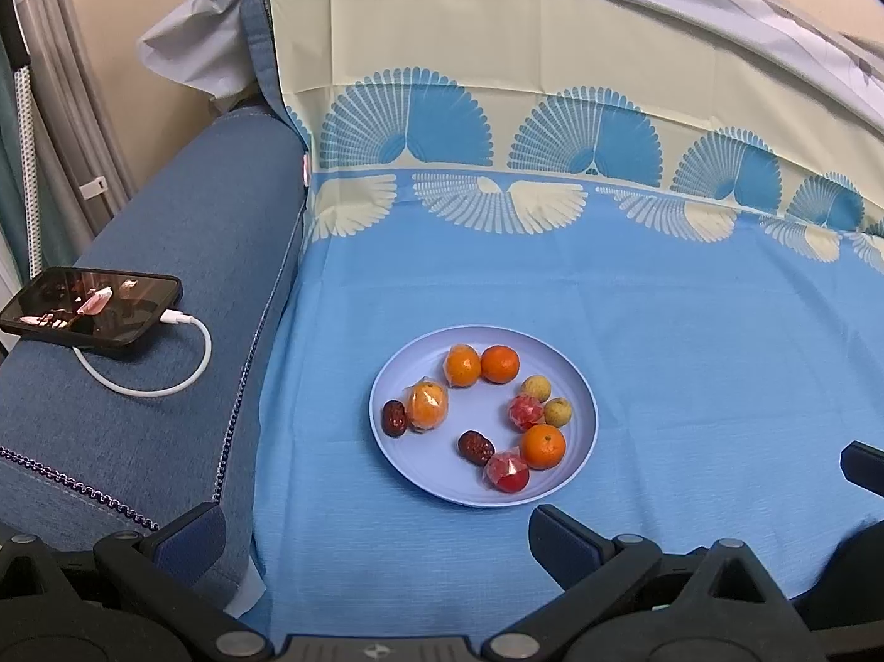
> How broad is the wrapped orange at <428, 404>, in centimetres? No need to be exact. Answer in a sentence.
To fit around the wrapped orange at <428, 404>, the fingers should spread 4 cm.
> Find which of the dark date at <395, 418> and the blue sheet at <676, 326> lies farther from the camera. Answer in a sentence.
Of the dark date at <395, 418> and the blue sheet at <676, 326>, the one sitting further away is the blue sheet.
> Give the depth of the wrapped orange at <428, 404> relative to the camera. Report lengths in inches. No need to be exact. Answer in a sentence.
The wrapped orange at <428, 404> has a depth from the camera of 15 in.
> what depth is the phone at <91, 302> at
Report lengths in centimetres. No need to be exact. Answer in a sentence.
Relative to the camera, the phone at <91, 302> sits at a depth of 30 cm.
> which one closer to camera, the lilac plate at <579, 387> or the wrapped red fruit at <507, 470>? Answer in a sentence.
Looking at the lilac plate at <579, 387> and the wrapped red fruit at <507, 470>, the camera sits closer to the wrapped red fruit.
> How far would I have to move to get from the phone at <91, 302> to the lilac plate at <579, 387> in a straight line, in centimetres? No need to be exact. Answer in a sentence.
Between the phone at <91, 302> and the lilac plate at <579, 387>, the distance is 41 cm.
